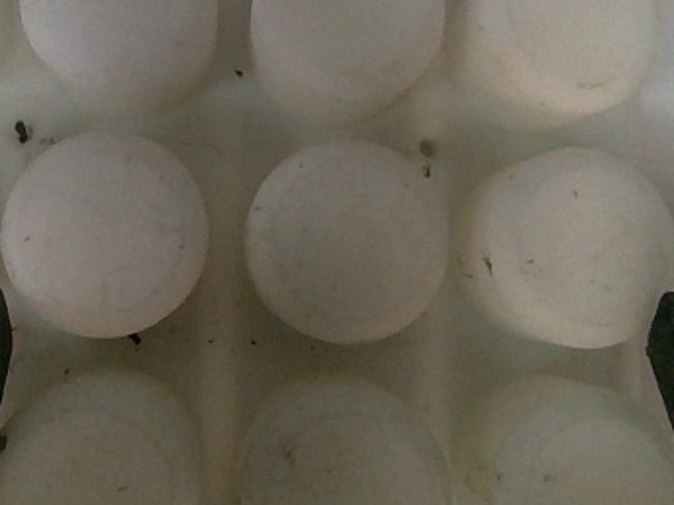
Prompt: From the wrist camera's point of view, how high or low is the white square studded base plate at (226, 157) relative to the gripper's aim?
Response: up 1.2 cm

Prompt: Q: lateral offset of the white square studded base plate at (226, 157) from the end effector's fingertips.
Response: left 1.1 cm

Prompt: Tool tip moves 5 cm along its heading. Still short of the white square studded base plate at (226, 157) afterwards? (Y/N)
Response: N

